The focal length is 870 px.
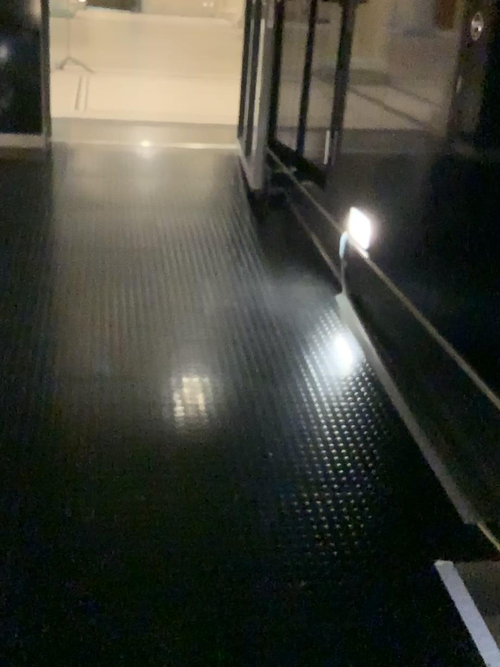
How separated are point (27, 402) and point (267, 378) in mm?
836

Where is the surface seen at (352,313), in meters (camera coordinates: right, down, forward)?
(0.43, -0.09, 3.66)

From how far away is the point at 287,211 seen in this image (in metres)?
4.85

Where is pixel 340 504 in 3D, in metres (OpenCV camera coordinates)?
(0.26, 0.48, 2.51)

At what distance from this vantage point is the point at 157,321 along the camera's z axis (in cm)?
347

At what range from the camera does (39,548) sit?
88.0 inches

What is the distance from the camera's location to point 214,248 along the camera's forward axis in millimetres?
4292

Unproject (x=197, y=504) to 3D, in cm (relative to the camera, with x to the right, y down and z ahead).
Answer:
(-15, 47, 245)

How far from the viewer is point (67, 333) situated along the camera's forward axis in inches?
130

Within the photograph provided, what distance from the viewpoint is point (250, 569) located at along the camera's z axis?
7.32ft

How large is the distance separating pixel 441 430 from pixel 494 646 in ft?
2.51

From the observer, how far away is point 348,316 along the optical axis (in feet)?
11.9

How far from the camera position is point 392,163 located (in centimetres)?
352

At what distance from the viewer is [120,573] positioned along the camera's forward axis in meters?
2.17

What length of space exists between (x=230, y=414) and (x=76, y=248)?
1.57 m
